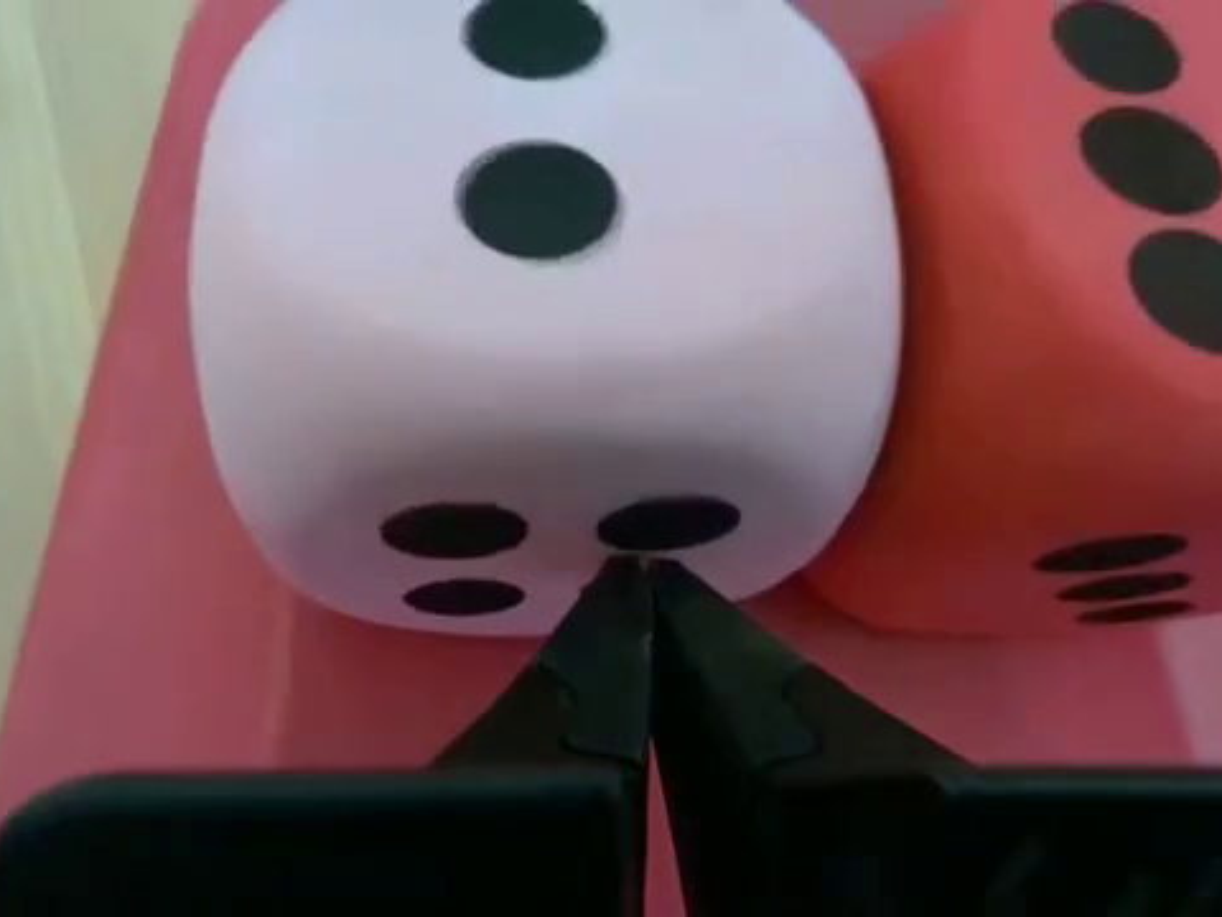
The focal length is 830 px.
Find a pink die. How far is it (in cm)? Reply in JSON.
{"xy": [525, 281], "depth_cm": 8.0}
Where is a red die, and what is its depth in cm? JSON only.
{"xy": [1151, 255], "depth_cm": 8.8}
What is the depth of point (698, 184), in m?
0.085
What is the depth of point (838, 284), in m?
0.087
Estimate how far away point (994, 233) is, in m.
0.090
